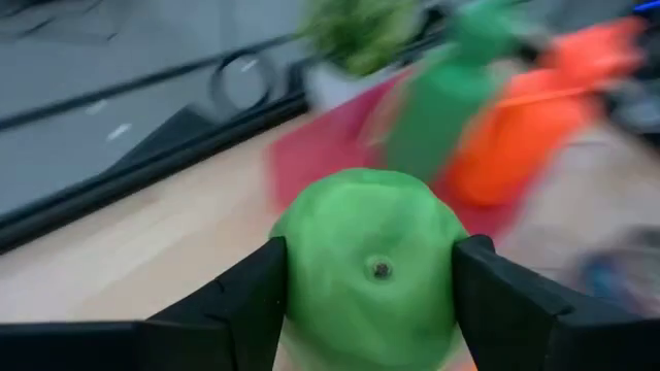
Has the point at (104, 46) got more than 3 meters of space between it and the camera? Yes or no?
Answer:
No
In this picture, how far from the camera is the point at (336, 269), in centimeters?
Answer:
9.3 centimeters
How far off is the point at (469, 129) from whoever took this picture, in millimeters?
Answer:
295 millimeters
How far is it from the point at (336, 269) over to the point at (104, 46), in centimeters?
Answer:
199.7 centimeters
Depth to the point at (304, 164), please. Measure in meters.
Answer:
0.338 meters
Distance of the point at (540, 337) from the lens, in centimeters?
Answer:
6.0 centimeters
